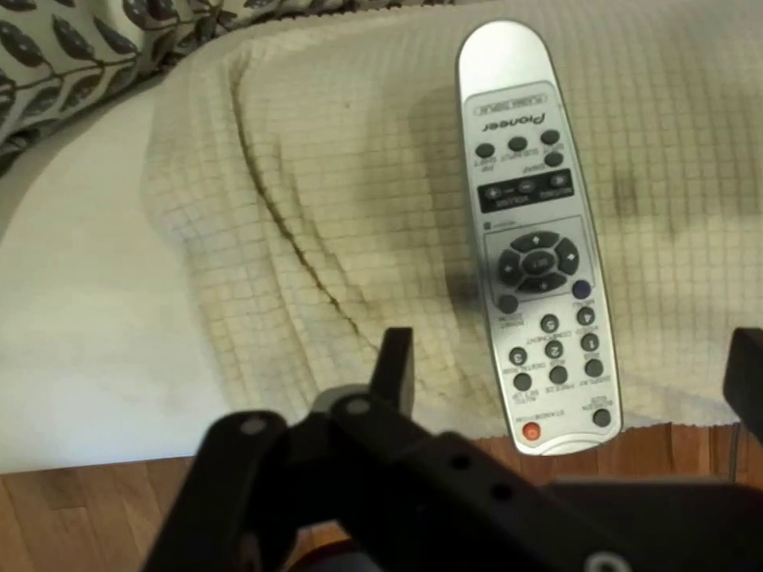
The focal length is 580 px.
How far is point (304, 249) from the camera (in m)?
0.233
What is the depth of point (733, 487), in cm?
9.5
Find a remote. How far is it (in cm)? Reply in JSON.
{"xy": [532, 225], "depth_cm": 21.5}
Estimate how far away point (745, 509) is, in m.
0.089
